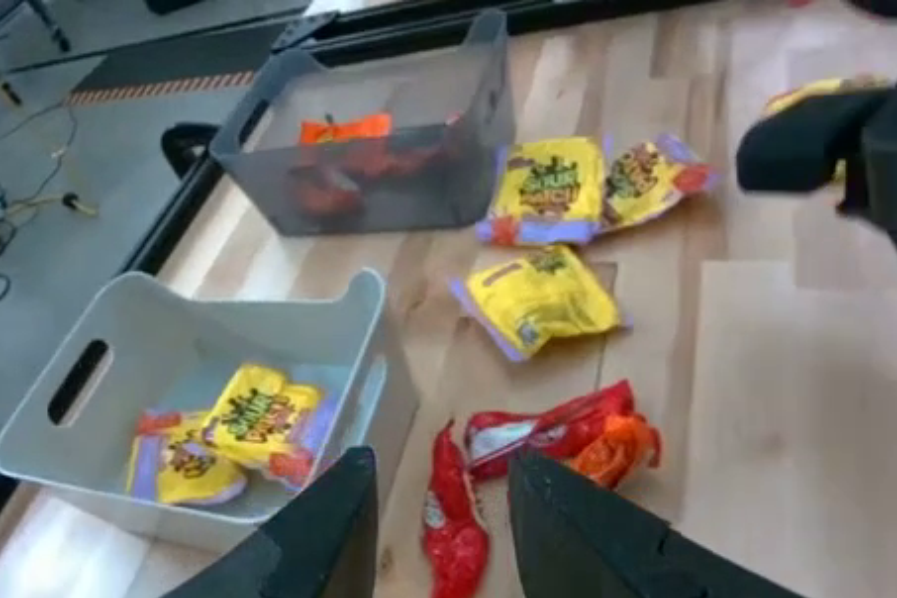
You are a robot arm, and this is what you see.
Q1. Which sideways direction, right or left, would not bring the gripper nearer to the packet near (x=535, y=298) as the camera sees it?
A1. Left

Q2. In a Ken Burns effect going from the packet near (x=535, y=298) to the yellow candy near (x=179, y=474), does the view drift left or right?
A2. Left

